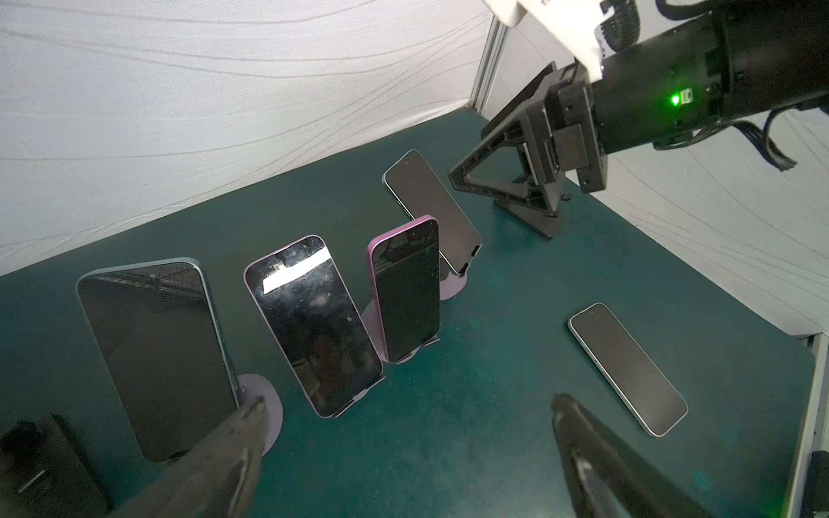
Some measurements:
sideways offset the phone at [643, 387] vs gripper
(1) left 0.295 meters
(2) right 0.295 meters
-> (2) right 0.295 meters
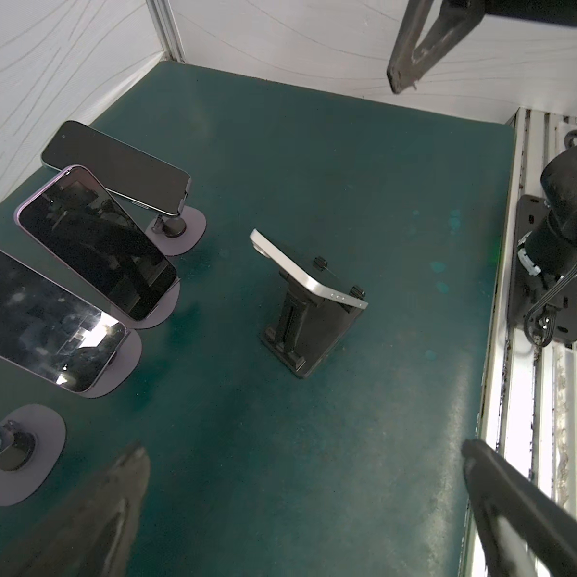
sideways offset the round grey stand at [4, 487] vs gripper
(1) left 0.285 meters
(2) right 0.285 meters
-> (1) left 0.285 meters
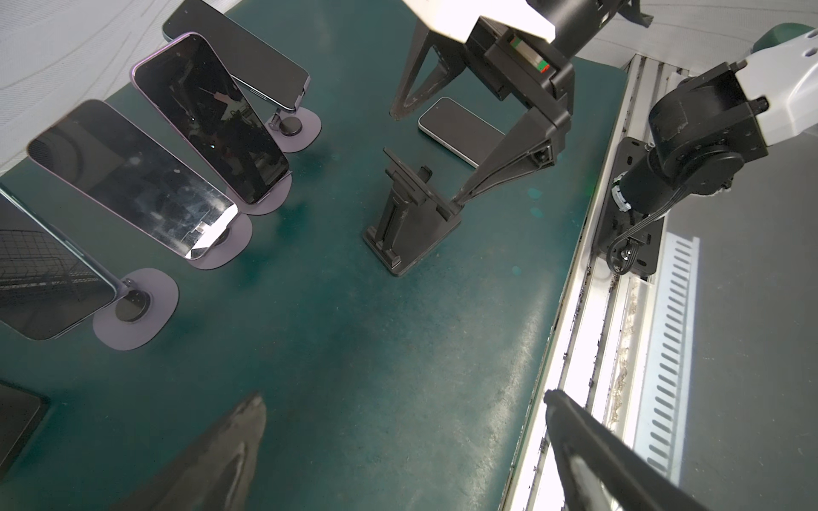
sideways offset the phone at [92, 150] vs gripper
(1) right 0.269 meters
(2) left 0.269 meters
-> (2) left 0.269 meters
